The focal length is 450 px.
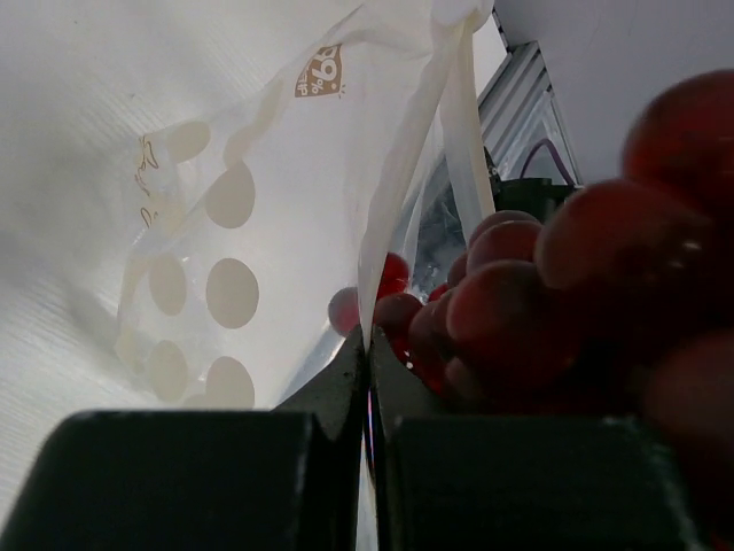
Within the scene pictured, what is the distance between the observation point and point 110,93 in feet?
0.958

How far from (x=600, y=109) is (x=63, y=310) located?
0.727m

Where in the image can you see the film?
(217, 195)

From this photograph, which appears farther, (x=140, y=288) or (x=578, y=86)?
(x=578, y=86)

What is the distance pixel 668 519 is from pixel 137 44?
0.367 metres

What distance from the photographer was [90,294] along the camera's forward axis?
295 millimetres

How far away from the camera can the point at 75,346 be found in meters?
0.293

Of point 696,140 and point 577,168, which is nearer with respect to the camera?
point 696,140

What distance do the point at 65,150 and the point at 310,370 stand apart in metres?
0.261

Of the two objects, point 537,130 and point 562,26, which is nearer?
point 562,26

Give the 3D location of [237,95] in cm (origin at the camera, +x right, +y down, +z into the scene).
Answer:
(-10.5, -14.4, 35.1)

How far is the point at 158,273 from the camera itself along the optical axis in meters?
0.331

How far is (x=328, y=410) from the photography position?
0.260 ft

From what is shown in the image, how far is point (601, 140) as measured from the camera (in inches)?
28.18

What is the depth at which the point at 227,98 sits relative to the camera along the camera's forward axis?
13.63 inches

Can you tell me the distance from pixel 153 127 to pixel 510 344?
0.317 metres

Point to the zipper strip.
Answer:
[465, 125]

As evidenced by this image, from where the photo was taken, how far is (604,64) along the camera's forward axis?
2.038 ft

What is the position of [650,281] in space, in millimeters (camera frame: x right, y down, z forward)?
(40, 0, 63)
